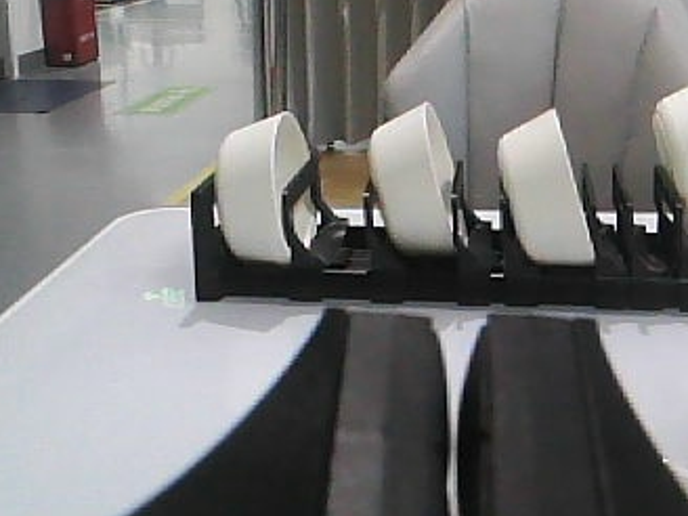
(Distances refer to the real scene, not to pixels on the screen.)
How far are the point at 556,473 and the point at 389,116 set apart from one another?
141.6 centimetres

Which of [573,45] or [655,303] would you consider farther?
[573,45]

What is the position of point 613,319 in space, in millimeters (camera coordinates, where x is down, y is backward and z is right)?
(42, -687, 182)

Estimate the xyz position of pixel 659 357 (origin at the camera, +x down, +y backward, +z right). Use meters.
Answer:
(0.062, -0.631, 0.195)

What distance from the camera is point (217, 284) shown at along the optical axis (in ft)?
2.427

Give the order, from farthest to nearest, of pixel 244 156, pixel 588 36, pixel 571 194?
pixel 588 36 > pixel 244 156 > pixel 571 194

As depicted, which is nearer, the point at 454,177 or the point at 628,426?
the point at 628,426

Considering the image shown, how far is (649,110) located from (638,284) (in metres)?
0.794

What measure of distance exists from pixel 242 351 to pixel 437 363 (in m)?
0.565

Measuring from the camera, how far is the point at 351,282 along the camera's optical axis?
2.382 feet

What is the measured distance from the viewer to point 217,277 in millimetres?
739

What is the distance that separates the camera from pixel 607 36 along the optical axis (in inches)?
57.85

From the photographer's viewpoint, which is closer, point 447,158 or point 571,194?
point 571,194

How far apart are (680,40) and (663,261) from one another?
0.760m

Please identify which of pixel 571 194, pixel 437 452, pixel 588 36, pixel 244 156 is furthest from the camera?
pixel 588 36

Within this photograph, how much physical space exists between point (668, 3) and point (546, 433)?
4.826 feet

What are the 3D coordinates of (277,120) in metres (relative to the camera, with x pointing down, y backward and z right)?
(-0.100, -0.751, -0.048)

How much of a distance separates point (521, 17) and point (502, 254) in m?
0.863

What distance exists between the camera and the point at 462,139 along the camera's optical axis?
1531mm

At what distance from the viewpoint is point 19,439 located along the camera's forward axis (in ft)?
1.884

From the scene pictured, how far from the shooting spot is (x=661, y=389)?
0.593 meters

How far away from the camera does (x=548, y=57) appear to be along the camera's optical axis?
4.979 feet

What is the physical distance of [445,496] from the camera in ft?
0.291
